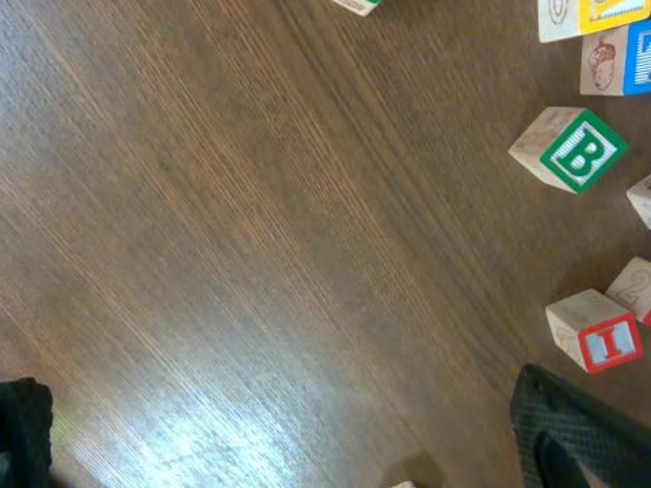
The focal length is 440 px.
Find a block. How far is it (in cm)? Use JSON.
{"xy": [594, 330], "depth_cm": 23.9}
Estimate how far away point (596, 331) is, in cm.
24.0
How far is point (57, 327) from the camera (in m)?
0.28
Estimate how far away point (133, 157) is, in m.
0.25
